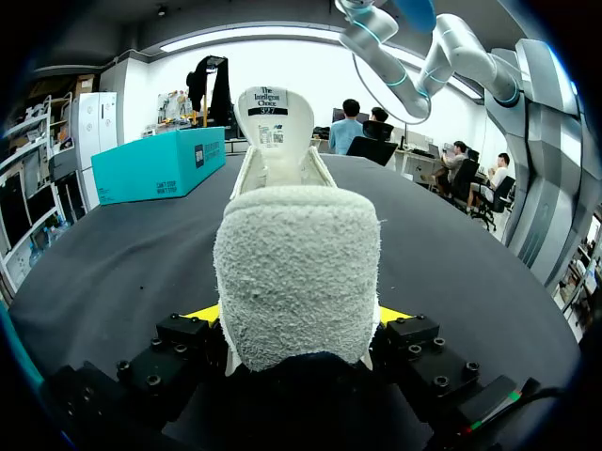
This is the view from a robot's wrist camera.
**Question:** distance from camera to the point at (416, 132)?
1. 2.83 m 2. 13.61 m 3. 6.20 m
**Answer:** 1.

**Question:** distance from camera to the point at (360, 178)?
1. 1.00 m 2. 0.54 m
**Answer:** 2.

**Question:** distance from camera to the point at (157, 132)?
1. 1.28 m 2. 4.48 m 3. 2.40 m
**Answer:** 3.

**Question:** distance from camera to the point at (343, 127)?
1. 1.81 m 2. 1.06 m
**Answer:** 1.

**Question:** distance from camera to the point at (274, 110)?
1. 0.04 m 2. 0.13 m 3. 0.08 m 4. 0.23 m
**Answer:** 2.

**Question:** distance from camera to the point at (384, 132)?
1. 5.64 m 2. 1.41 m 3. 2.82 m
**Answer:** 2.

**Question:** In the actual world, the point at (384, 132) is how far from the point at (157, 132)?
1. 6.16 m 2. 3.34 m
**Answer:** 2.

